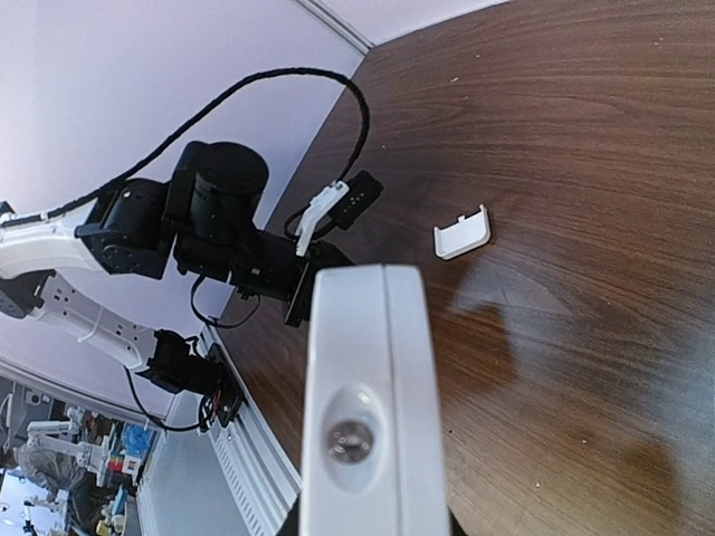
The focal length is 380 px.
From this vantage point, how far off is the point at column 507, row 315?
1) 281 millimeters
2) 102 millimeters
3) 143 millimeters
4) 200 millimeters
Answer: 1) 281 millimeters
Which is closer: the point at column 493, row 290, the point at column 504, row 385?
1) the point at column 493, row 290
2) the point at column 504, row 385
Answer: 2) the point at column 504, row 385
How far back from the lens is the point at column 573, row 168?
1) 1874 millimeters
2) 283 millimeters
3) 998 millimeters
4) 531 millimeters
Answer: 2) 283 millimeters
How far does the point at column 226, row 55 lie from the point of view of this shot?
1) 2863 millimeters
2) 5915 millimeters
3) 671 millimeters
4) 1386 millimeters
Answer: 3) 671 millimeters
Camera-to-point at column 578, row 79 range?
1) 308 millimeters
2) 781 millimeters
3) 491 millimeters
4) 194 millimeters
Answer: 1) 308 millimeters
